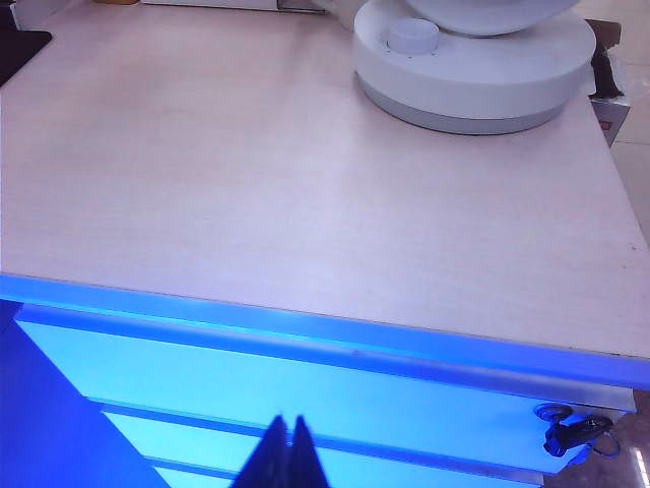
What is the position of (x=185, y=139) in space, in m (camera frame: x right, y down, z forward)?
(-0.119, -0.084, 0.377)

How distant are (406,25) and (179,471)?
54.4 centimetres

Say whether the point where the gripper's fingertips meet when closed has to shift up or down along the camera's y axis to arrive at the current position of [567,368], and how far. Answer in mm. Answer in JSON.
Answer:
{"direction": "down", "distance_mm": 32}

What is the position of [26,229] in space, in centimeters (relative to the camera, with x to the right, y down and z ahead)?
(-20.3, -0.9, 30.9)

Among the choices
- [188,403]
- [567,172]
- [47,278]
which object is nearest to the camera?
[47,278]

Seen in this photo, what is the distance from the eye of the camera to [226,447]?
46.6 cm

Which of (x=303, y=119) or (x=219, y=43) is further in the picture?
(x=219, y=43)

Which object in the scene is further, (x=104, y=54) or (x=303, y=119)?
(x=104, y=54)

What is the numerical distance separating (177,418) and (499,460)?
281 millimetres

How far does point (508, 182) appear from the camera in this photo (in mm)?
338

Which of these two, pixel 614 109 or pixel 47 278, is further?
pixel 614 109

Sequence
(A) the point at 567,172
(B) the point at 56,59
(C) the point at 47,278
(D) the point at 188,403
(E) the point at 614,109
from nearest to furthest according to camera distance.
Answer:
(C) the point at 47,278 → (A) the point at 567,172 → (D) the point at 188,403 → (B) the point at 56,59 → (E) the point at 614,109

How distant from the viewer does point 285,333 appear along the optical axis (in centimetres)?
27.5

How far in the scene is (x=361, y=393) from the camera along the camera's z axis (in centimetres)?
32.6

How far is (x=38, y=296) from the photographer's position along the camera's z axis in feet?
0.94

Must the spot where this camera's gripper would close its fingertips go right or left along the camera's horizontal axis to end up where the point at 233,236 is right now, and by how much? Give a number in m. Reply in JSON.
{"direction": "left", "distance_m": 0.055}

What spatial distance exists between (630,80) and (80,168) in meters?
1.28

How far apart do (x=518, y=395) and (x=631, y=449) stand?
85.2 centimetres

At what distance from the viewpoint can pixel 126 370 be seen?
357 mm

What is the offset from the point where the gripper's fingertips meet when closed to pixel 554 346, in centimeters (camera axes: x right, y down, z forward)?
(12.8, 1.8, 15.2)

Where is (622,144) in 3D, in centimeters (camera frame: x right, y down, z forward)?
(100.6, -33.7, 160.4)

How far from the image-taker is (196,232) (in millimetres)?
306

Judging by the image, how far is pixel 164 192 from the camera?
0.33 metres

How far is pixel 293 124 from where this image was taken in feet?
1.28

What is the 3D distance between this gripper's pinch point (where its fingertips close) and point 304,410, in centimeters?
28.3

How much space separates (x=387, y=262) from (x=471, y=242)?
58 millimetres

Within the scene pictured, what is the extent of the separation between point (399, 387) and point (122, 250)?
0.663ft
